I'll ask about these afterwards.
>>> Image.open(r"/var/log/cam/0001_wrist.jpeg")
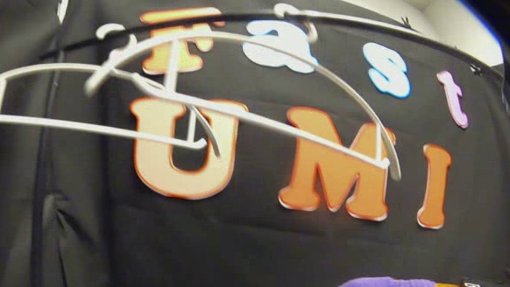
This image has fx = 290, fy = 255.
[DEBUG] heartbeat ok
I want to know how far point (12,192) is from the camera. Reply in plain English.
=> Point (12,192) is at a depth of 0.467 m.
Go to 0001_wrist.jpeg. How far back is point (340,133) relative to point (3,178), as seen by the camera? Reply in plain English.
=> With point (3,178) set to zero depth, point (340,133) sits at 0.356 m.
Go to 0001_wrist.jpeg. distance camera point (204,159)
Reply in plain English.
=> The camera depth at point (204,159) is 0.724 m.
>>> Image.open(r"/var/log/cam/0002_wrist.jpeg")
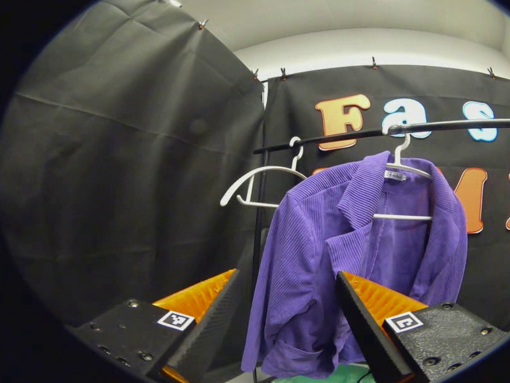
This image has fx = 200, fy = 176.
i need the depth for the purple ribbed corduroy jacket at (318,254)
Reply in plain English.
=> The purple ribbed corduroy jacket at (318,254) sits 0.243 m from the camera.
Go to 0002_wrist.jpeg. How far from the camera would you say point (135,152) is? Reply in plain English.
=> Point (135,152) appears at a camera distance of 0.426 m.
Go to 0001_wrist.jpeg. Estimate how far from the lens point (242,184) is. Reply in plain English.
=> From the lens, point (242,184) is about 0.711 m away.
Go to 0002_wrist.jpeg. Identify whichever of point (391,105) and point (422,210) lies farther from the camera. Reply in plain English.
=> When point (391,105) and point (422,210) are compared by camera distance, the farther is point (391,105).
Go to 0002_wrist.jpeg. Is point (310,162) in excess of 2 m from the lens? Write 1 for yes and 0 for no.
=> 0
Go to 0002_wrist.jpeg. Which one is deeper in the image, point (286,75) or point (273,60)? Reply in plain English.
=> Between point (273,60) and point (286,75), the object deeper in the scene is point (273,60).
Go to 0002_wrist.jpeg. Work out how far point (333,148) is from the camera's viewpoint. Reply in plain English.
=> The camera sees point (333,148) at a depth of 0.709 m.
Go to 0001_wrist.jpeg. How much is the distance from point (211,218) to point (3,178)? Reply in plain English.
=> The direct distance between point (211,218) and point (3,178) works out to 0.535 m.
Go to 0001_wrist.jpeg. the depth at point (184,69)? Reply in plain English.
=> The z-distance from the camera to point (184,69) is 0.779 m.
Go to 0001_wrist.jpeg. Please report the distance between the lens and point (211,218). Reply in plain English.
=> The z-distance from the camera to point (211,218) is 0.684 m.
